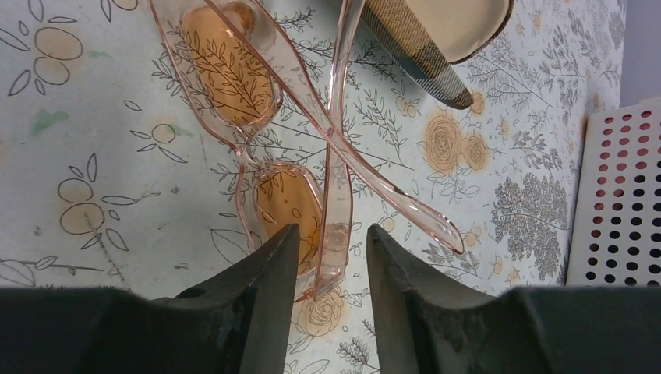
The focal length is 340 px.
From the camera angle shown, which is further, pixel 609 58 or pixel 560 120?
pixel 609 58

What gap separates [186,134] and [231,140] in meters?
0.019

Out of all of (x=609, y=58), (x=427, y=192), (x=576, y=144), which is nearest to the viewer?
(x=427, y=192)

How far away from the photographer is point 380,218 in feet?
0.665

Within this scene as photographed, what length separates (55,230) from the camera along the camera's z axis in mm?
114

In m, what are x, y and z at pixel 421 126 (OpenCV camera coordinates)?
(0.059, -0.043, 0.226)

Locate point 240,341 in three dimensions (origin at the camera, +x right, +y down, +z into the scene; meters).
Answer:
(-0.017, 0.028, 0.061)

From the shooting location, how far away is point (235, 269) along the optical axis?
0.308ft

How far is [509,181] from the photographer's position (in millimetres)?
293

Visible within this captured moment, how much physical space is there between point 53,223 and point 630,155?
1.545 ft

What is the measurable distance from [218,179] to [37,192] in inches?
2.40

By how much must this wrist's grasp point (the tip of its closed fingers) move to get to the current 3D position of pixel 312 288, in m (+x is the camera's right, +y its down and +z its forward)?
(-0.010, 0.031, 0.020)

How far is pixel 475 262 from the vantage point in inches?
10.29

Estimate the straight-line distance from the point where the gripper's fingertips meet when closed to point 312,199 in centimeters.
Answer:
3.1

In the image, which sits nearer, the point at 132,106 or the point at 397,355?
the point at 397,355

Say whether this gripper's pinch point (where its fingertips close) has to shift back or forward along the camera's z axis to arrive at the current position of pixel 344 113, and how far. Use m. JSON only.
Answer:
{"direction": "forward", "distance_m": 0.039}

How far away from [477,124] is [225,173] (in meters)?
0.203

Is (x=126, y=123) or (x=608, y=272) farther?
(x=608, y=272)

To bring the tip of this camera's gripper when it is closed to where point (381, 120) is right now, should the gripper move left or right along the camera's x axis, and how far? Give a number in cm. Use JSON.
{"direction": "right", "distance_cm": 3.0}

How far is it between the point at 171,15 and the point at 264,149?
0.066 metres

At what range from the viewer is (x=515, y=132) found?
0.301m

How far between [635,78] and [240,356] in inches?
27.22

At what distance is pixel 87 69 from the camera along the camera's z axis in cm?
12.0

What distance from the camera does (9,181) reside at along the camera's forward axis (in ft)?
0.354

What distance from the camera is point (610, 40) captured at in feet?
1.495

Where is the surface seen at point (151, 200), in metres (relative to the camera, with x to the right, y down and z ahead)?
(-0.072, 0.004, 0.132)

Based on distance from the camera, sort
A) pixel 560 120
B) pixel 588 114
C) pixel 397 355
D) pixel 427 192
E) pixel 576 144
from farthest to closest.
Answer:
pixel 588 114
pixel 576 144
pixel 560 120
pixel 427 192
pixel 397 355
